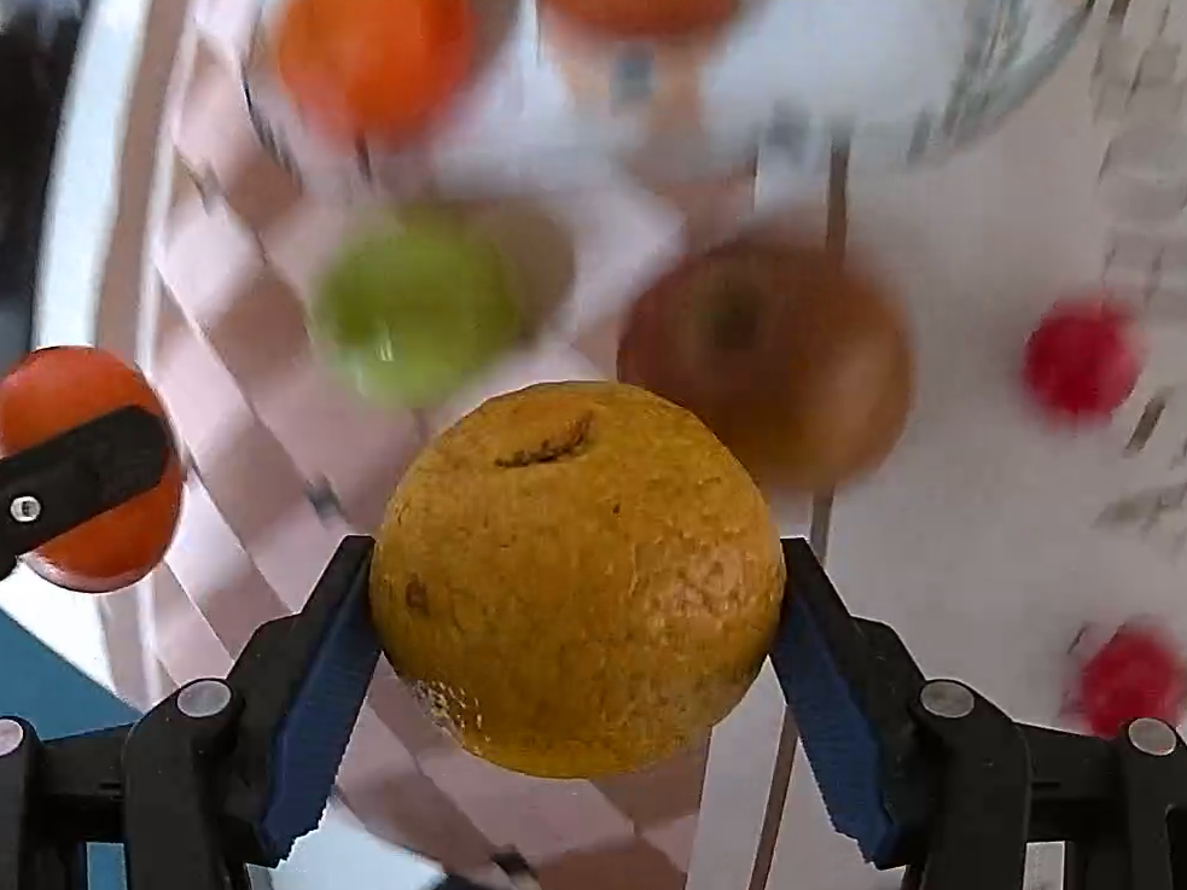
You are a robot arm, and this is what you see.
Prompt: Any idea how wide the green apple at pixel column 412, row 309 is?
Response: Approximately 5.5 centimetres

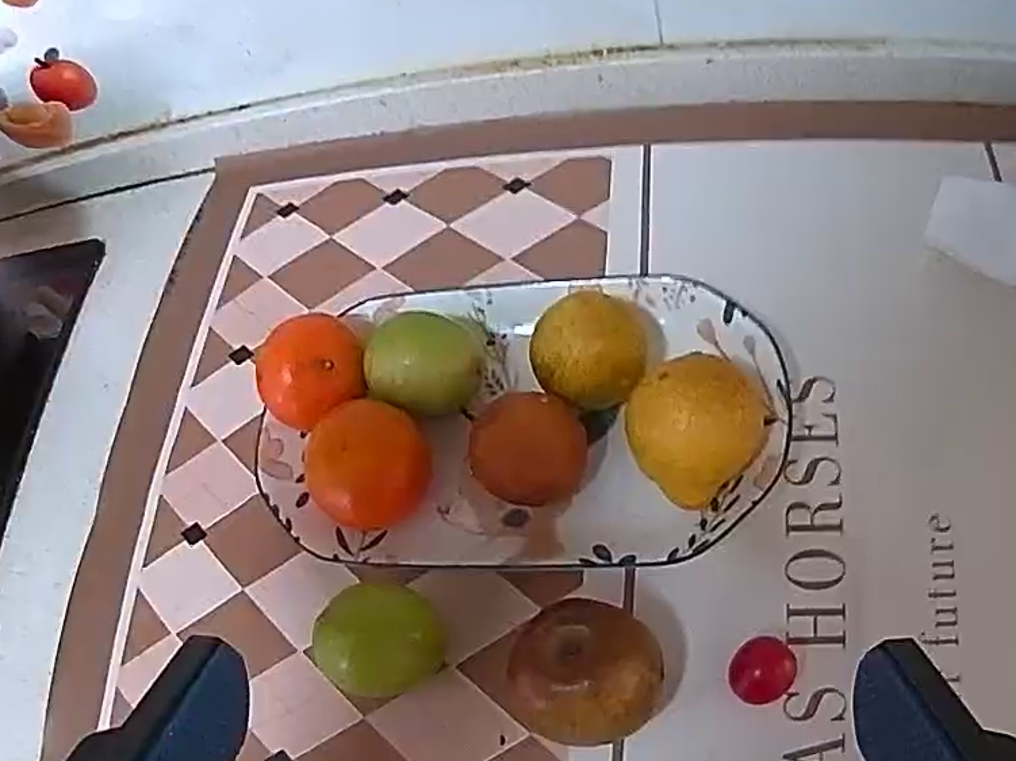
Prompt: Any idea how wide the large rough-skinned yellow citrus at pixel column 691, row 418 is?
Response: Approximately 6.3 centimetres

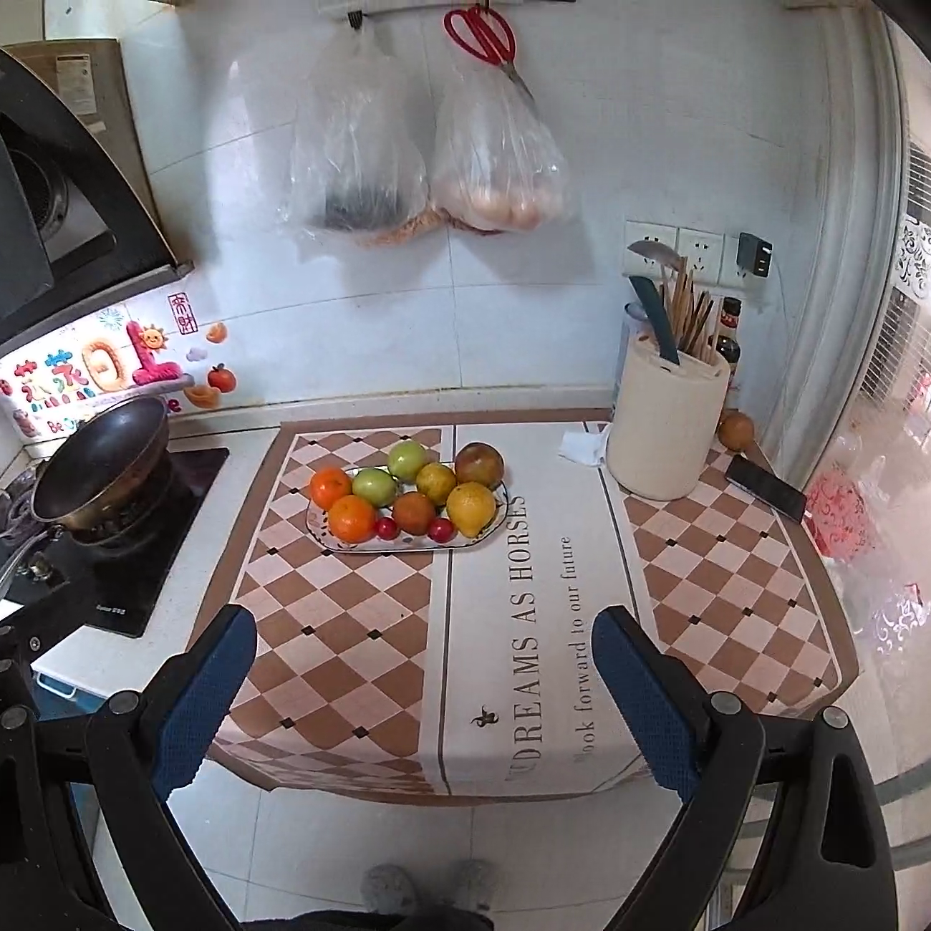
Prompt: Any idea how wide the orange at pixel column 351, row 515 is?
Response: Approximately 6.2 centimetres

